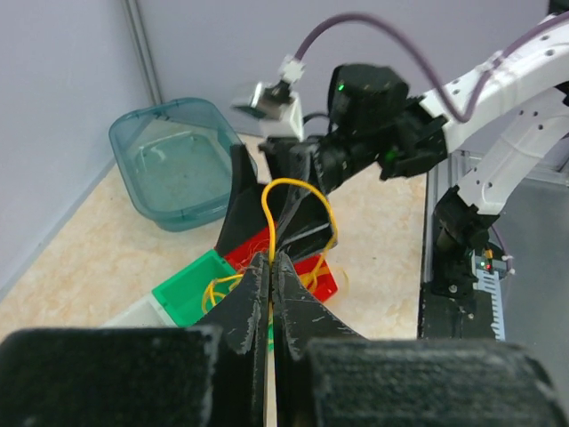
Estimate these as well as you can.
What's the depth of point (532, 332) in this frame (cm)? 63.3 centimetres
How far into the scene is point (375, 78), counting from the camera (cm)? 37.4 centimetres
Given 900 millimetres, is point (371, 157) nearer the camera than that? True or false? true
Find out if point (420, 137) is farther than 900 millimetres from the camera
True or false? false
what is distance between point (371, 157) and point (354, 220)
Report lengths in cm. 36.8 centimetres
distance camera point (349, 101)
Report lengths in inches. 14.8 inches
